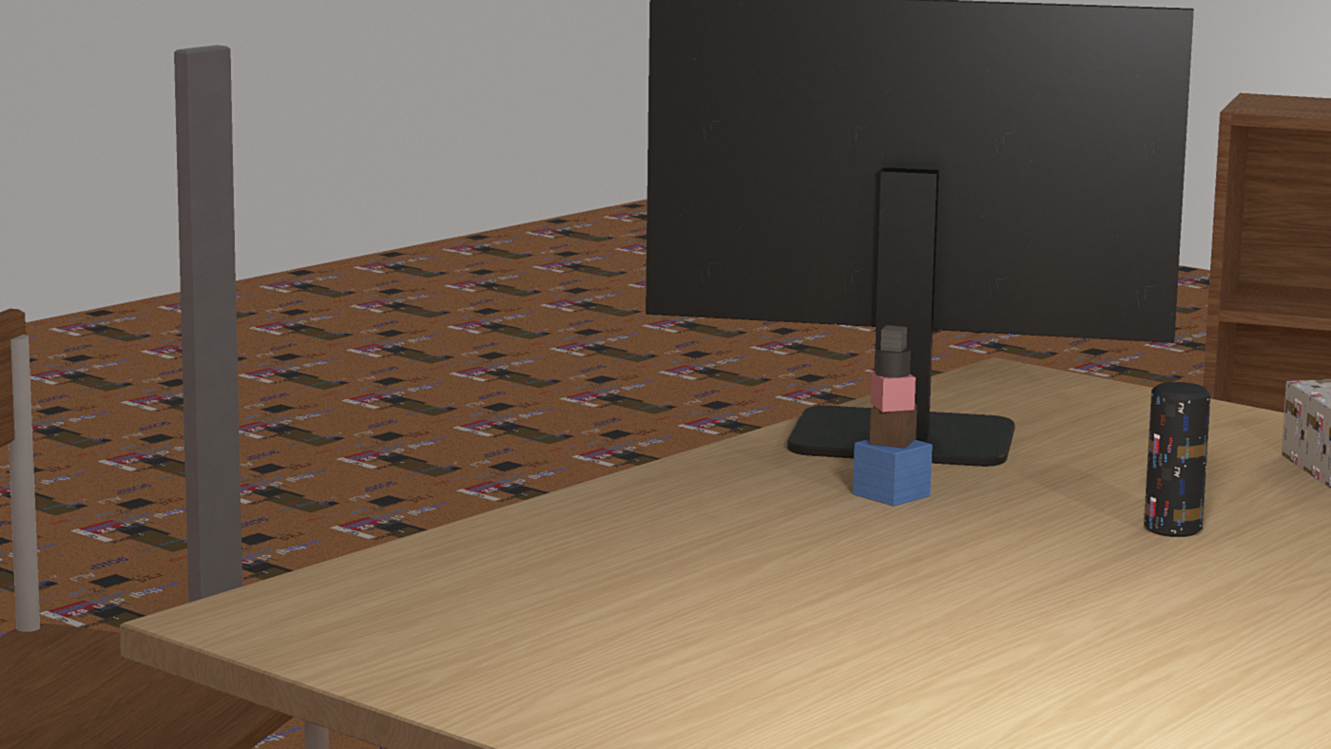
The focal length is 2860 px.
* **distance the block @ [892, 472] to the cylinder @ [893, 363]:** 0.10 m
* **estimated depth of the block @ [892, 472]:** 2.67 m
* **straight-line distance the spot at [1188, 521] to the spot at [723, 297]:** 0.56 m
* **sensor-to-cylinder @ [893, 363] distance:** 2.67 m
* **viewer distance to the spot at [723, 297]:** 2.91 m
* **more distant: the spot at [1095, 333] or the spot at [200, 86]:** The spot at [200, 86]
